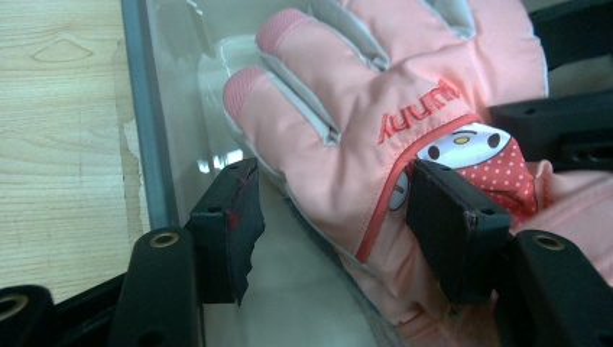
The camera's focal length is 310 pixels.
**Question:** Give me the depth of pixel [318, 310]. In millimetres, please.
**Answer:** 157 mm.

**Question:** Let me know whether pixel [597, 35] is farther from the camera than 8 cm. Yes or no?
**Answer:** Yes.

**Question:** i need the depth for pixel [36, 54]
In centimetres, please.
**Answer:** 17.6 cm.

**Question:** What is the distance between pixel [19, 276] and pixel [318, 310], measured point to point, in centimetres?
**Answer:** 14.2 cm.

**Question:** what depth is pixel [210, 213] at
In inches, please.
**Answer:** 2.7 in.

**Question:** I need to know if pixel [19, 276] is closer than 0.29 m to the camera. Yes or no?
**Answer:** Yes.

